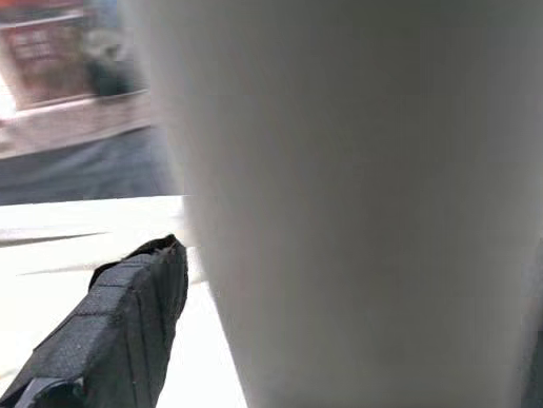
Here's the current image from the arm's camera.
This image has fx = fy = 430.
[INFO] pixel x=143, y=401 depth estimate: 7.4 cm.
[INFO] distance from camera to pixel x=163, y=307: 8.7 cm.
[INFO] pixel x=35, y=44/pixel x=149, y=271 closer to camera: Pixel x=149, y=271.
